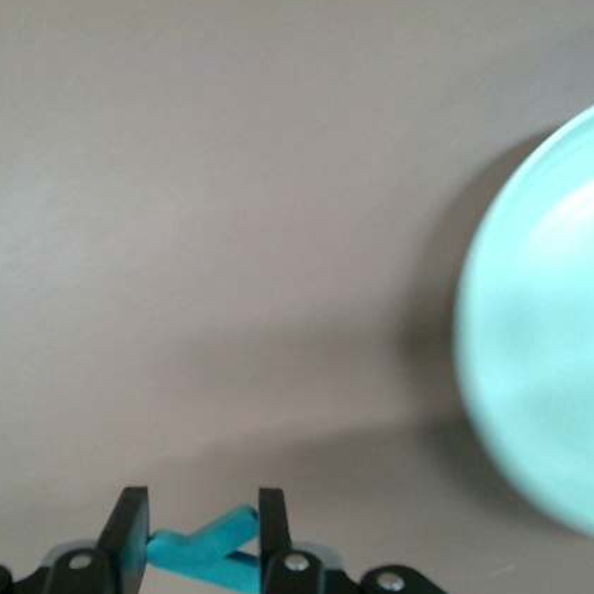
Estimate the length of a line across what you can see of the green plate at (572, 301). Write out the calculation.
Physical size ≈ 17.4 cm
Edges: (570, 122), (570, 524)
Apparent size = 524 - 122 = 402 px
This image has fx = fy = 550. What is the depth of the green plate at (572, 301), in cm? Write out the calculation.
Depth = focal length × physical size / apparent size = 550 × 17.4 / 402 = 23.8 cm
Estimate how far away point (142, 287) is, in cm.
25.0
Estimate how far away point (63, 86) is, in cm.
24.1
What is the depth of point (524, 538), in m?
0.263
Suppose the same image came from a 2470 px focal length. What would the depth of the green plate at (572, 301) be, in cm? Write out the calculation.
Depth = focal length × physical size / apparent size = 2470 × 17.4 / 402 = 106.9 cm
